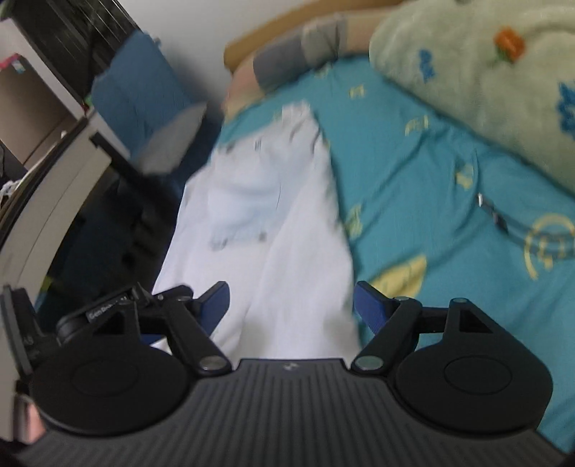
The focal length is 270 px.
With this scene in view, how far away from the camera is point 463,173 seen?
29.3 centimetres

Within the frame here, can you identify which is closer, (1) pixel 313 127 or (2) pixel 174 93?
(1) pixel 313 127

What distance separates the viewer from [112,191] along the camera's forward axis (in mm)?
1215

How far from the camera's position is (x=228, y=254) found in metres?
0.389

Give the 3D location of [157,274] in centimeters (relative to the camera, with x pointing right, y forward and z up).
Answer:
(-67.7, 120.4, -25.7)

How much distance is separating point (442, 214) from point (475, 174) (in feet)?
0.266

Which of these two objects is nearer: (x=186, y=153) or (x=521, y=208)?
(x=521, y=208)

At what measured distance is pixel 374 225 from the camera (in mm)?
302

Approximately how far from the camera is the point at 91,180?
0.674m

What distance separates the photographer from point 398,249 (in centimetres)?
26.9

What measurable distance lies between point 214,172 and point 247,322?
37.3cm

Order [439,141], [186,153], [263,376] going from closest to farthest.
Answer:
[263,376]
[439,141]
[186,153]

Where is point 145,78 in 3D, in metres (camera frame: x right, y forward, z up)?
(-0.685, 0.980, 0.678)

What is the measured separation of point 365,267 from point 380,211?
0.079m

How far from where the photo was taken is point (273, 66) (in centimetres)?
68.9

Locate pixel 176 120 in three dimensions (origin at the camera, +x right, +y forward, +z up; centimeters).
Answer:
(-50.6, 103.7, 45.3)

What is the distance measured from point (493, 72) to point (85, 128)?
1.032 metres

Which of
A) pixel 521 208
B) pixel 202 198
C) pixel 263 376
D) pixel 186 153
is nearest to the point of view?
pixel 263 376

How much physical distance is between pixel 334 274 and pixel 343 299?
0.030 metres

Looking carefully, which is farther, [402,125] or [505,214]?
[402,125]

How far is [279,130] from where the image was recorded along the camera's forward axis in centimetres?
53.8

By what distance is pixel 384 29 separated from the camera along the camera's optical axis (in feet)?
1.191

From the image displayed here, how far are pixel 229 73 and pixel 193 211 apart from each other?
94.4 centimetres
